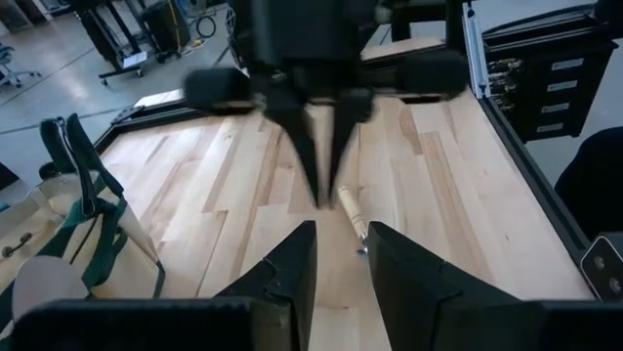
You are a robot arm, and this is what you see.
### Which sits further from the lens, the point at (19, 52) or the point at (419, 175)?
The point at (19, 52).

### Determine the distance from the point at (547, 58) to the point at (234, 105).
59.0 centimeters.

### How far apart, point to point, are the point at (177, 39) and the point at (19, 52)?
257.9 centimeters.

### What's the range from the camera to the point at (234, 105)?
22.8 centimeters.

### Estimate the distance from the camera to the point at (177, 39).
401.2 centimeters.

### Distance from camera to the point at (546, 181) minus distance to the point at (436, 87): what is it?
14.3 centimeters.

